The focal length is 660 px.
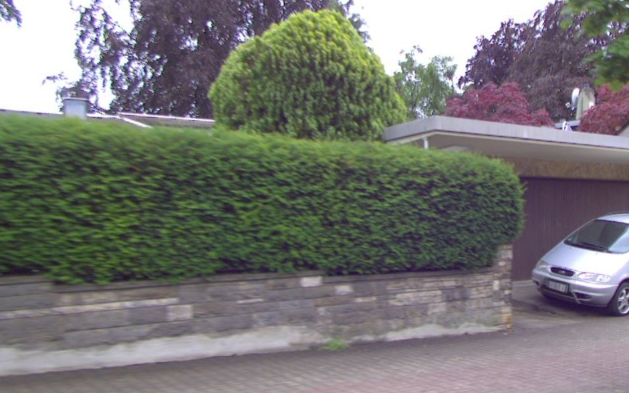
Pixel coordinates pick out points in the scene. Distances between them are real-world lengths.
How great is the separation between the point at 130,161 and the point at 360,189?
269 cm

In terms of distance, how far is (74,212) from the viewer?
21.4ft

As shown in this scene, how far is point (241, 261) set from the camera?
7.68 meters

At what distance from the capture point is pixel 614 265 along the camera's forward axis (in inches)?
436

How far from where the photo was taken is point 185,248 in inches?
280

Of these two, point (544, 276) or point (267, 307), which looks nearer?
point (267, 307)

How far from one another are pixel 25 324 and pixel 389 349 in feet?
12.3

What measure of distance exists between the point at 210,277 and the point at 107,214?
1.18 metres

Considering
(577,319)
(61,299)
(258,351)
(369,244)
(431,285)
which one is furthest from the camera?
(577,319)

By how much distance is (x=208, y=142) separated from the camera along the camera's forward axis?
7.46 meters

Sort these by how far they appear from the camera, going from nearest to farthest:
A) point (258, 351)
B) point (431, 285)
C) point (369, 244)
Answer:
point (258, 351)
point (369, 244)
point (431, 285)

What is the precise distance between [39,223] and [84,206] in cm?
41

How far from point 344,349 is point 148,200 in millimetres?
2669

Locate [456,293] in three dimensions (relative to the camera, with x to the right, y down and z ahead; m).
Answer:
(1.96, 1.28, 8.99)

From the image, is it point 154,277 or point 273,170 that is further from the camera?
point 273,170

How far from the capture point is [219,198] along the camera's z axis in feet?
23.8

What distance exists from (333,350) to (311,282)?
2.72 feet

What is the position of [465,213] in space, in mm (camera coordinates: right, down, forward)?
(2069, 215, 8925)

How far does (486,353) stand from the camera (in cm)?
740

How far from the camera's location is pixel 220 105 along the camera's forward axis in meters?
12.7

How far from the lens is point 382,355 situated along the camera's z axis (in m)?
7.26

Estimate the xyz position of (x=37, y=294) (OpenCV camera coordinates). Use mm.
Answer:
(-2488, 875, 6432)

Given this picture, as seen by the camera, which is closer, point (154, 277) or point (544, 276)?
point (154, 277)
